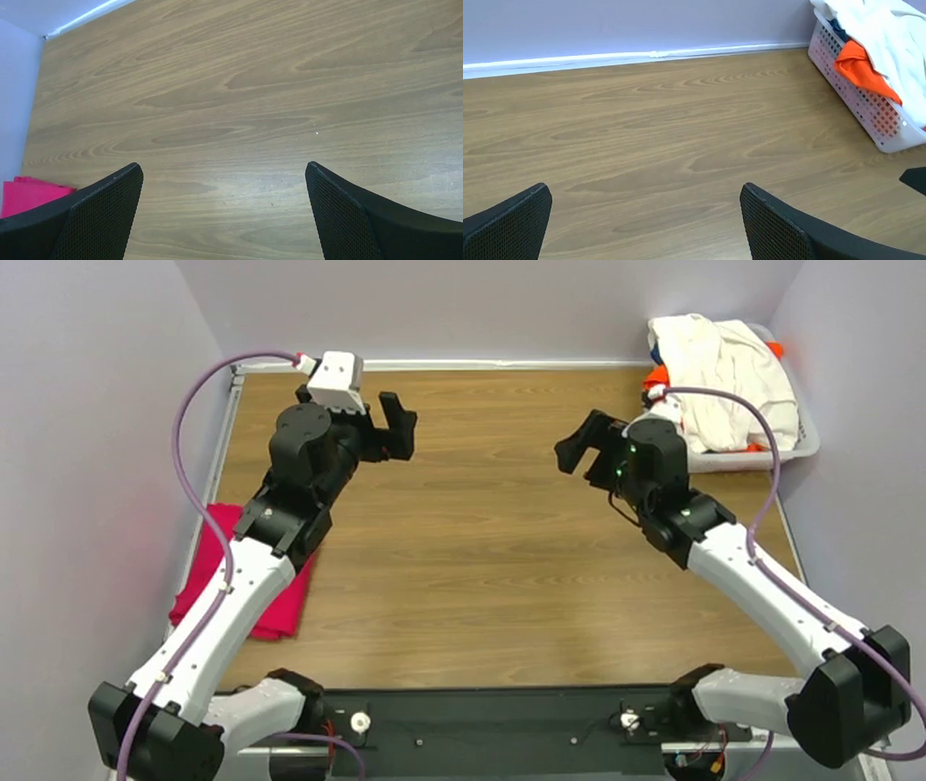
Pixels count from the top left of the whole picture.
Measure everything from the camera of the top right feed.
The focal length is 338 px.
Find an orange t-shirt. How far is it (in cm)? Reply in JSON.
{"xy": [862, 68], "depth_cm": 57.8}
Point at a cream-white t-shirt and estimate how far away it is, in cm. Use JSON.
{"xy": [896, 33], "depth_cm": 62.0}
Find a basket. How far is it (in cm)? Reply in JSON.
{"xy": [862, 102], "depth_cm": 62.3}
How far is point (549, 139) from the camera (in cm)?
51.6
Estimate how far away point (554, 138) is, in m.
0.518
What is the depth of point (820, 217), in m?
0.529
